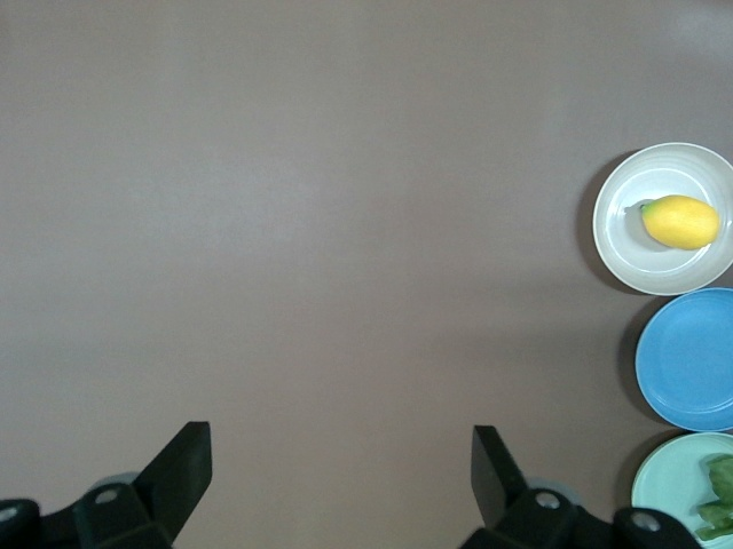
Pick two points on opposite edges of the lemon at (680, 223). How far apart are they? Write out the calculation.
Physical span ≈ 6.3 cm
Opposite edges: (680, 196), (680, 247)
Span in pixels = 247 − 196 = 51 px
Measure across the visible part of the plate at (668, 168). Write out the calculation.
Physical span ≈ 19.6 cm
Opposite edges: (663, 144), (663, 294)
Span in pixels = 294 − 144 = 150 px
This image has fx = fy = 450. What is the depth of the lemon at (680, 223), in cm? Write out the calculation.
Depth = focal length × physical span / span in pixels = 450 × 6.3 / 51 = 55.6 cm
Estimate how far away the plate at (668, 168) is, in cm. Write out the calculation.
Depth = focal length × physical span / span in pixels = 450 × 19.6 / 150 = 58.8 cm
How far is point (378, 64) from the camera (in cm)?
58.9
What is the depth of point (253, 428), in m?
0.64
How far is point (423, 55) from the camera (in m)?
0.59
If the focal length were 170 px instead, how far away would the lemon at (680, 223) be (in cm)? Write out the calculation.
Depth = focal length × physical span / span in pixels = 170 × 6.3 / 51 = 21.0 cm
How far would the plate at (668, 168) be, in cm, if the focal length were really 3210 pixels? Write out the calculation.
Depth = focal length × physical span / span in pixels = 3210 × 19.6 / 150 = 419.4 cm
